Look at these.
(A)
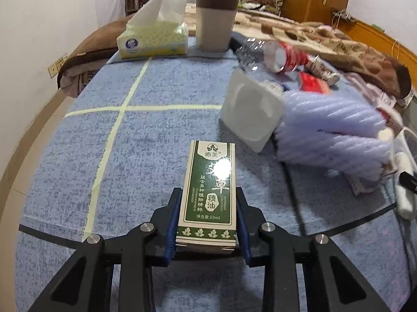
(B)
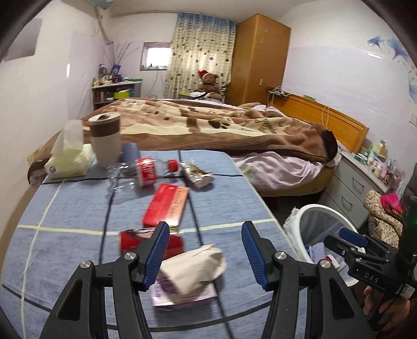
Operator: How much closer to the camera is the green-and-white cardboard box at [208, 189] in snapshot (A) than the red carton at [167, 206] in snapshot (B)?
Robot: 17.5 cm
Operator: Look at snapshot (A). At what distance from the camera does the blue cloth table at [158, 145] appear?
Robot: approx. 16.4 cm
